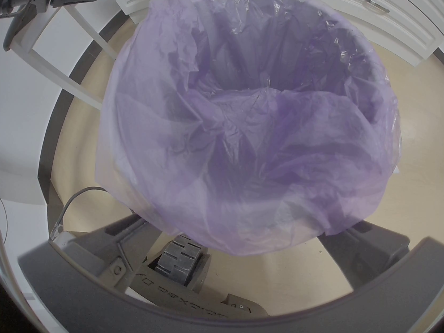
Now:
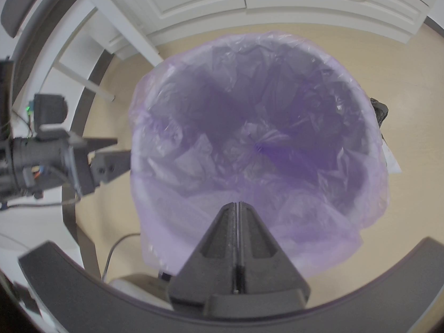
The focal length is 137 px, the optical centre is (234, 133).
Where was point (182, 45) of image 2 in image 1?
hidden
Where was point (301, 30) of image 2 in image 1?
hidden
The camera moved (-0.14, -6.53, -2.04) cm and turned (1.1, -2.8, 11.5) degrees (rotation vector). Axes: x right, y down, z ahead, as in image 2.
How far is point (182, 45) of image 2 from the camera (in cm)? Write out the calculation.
Match in image 1: hidden, so can't triangulate
Estimated depth ≈ 53.2 cm
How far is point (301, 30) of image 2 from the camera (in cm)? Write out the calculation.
Match in image 1: hidden, so can't triangulate
Estimated depth ≈ 42.0 cm
